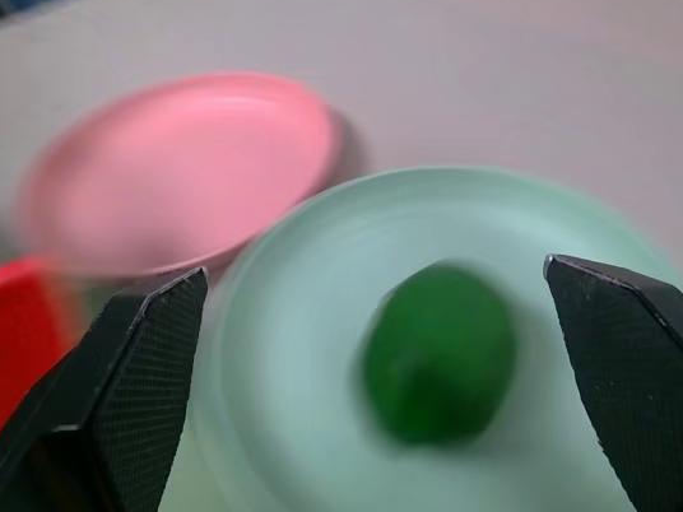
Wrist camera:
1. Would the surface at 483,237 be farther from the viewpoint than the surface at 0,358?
Yes
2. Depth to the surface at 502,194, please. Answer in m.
~0.255 metres
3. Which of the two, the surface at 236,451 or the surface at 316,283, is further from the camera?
The surface at 316,283
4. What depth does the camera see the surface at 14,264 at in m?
~0.171 metres
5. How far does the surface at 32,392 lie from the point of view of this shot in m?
~0.060 metres
